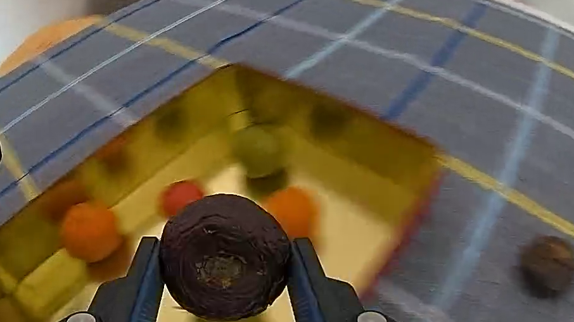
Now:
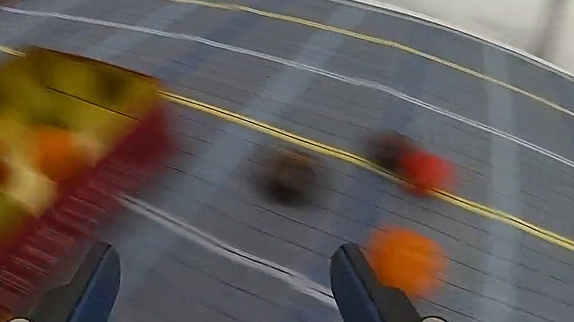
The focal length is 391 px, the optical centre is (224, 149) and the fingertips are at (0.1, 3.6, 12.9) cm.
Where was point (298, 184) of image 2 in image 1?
[553, 276]
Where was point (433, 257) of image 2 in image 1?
out of view
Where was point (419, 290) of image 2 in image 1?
out of view
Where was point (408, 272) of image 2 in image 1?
out of view
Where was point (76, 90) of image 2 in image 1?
[296, 127]
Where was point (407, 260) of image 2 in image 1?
out of view
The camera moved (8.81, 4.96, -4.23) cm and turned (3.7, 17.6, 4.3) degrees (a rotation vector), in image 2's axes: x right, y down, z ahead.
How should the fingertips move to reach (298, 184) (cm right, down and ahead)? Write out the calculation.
Match in image 1: (553, 276)
Lens distortion: too large to triangulate
Estimated depth ~ 23.0 cm
Right of the camera = (x - centre x) * depth / focal length = (298 - 224) * 23.0 / 391 = 4.4 cm
Down from the camera = (y - centre y) * depth / focal length = (184 - 149) * 23.0 / 391 = 2.1 cm
Offset = (right, down, depth) - fingertips = (4.4, 2.1, 23.0) - (0.1, 3.6, 12.9) = (4.3, -1.5, 10.1) cm
Would closing now pinch that exact spot? no
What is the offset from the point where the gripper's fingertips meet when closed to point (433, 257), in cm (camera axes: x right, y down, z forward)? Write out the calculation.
Match in image 1: out of view, so can't triangulate
Estimated depth ~ 17.6 cm
Right of the camera ~ 10.8 cm
Down from the camera ~ 5.6 cm
Offset = (right, down, depth) - fingertips = (10.8, 5.6, 17.6) - (0.1, 3.6, 12.9) = (10.7, 2.0, 4.7) cm
Would closing now pinch that exact spot? no
